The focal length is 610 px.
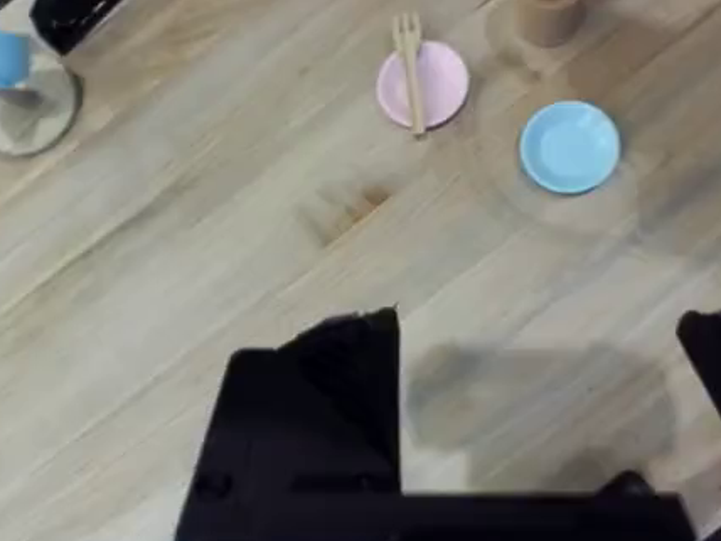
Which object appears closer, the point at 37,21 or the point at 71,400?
the point at 71,400

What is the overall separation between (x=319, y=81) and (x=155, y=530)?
1.333 feet

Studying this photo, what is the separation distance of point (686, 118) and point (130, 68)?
1.641ft

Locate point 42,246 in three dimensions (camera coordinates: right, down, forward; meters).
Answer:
(-0.289, -0.021, 0.582)

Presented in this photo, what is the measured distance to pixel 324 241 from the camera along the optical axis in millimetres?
530

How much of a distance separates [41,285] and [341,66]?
13.20 inches

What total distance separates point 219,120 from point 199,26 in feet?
0.32

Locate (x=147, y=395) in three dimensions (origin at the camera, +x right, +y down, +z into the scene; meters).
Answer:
(-0.181, 0.107, 0.536)

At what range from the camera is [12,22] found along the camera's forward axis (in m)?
0.63

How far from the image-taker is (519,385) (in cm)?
47.6

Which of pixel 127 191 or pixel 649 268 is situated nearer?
pixel 649 268

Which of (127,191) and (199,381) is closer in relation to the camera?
(199,381)

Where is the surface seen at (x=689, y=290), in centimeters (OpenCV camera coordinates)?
(25.8, 1.6, 46.4)

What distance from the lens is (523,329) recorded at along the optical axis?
1.588 feet

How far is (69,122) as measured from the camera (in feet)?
1.95

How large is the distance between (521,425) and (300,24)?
40.4 centimetres

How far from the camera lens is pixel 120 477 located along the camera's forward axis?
1.726 feet

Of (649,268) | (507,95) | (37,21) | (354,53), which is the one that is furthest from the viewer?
(37,21)

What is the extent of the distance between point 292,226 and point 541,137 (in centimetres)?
22.5

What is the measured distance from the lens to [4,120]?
604 millimetres

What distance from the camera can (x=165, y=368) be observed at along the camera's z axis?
1.762ft

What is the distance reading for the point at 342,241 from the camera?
527mm

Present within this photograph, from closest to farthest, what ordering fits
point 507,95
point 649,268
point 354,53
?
point 649,268 < point 507,95 < point 354,53
